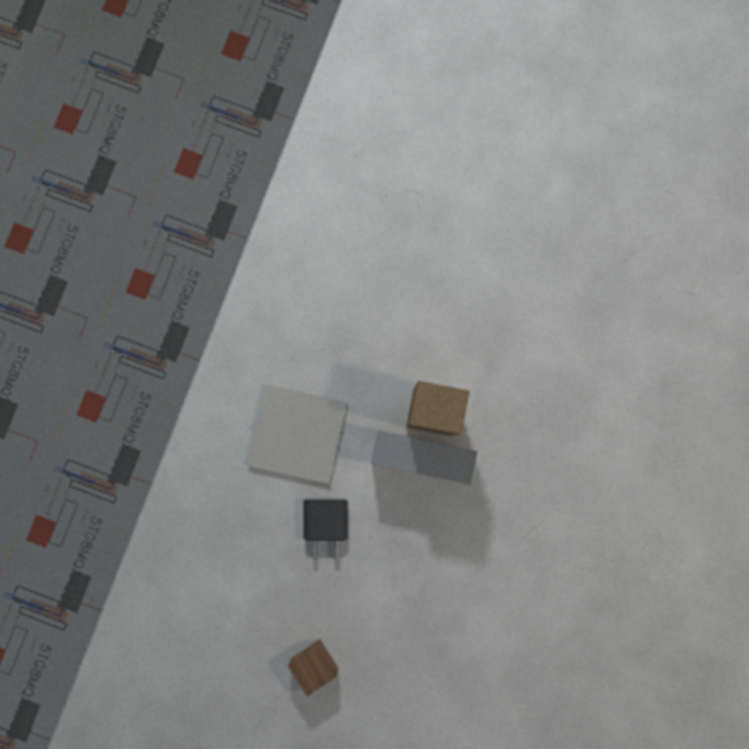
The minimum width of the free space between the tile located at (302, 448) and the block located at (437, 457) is 1.3 inches.
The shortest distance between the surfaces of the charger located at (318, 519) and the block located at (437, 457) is 1.6 inches.
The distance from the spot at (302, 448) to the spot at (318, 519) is 2.6 inches.
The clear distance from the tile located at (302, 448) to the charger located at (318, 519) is 0.5 inches.
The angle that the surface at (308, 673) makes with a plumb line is 90°.
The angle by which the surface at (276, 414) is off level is 0°.
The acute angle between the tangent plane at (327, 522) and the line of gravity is 90°.
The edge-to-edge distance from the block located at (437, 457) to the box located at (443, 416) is 0.3 inches.
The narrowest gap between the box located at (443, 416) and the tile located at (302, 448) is 2.2 inches.
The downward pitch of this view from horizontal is 85°.
